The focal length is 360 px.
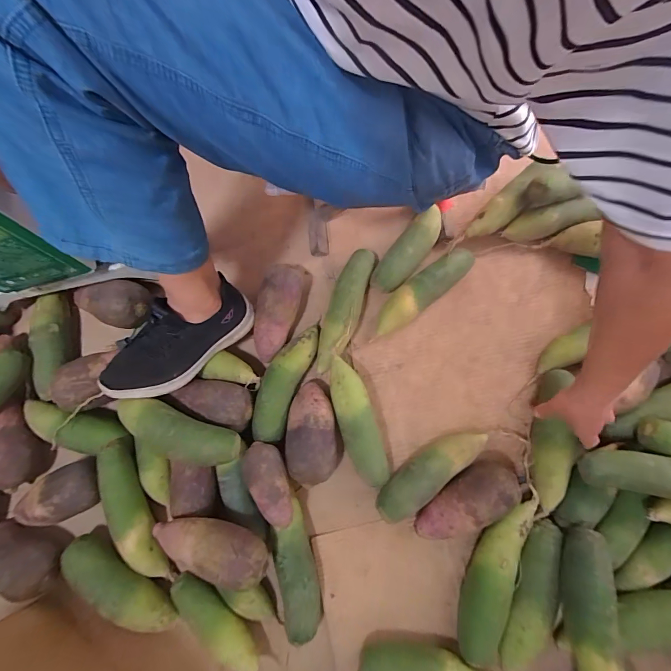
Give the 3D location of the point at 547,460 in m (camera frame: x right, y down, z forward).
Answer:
(0.302, 0.177, 0.511)

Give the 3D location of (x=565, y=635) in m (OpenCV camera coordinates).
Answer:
(0.313, 0.408, 0.490)

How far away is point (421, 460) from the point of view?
535mm

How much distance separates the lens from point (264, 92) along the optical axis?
0.887ft

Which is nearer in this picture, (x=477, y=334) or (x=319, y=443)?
(x=319, y=443)

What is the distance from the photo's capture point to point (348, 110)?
0.930 ft

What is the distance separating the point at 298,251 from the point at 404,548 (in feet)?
1.730

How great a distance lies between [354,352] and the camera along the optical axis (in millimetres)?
619

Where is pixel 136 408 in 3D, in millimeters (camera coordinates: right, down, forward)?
(-280, 103, 505)

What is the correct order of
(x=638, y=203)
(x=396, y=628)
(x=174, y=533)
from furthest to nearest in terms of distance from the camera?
(x=396, y=628) → (x=174, y=533) → (x=638, y=203)

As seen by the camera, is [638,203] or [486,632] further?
[486,632]

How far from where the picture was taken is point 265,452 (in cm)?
51.6

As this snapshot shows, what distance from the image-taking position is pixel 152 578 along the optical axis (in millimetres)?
525

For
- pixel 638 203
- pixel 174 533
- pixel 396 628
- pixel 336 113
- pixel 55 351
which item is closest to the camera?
pixel 638 203

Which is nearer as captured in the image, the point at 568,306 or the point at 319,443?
the point at 319,443

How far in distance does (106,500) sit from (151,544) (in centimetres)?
9.2

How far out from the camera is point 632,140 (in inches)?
7.17

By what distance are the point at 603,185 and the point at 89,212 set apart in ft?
1.315

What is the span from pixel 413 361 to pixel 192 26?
513 mm

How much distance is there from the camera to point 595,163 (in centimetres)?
20.8

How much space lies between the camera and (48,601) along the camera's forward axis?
54.1 cm

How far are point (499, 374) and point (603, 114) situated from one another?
1.552ft

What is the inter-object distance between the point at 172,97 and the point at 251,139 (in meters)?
0.062
